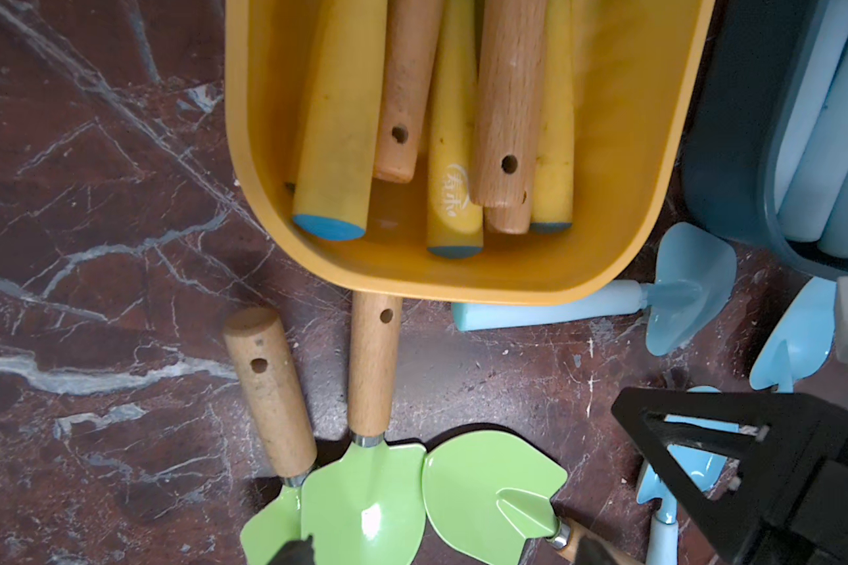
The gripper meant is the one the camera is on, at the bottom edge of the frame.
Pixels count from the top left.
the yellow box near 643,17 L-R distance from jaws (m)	0.087 to the right
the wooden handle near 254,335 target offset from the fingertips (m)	0.076 to the left, 0.000 up and 0.092 forward
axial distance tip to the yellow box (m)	0.162
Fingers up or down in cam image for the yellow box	up
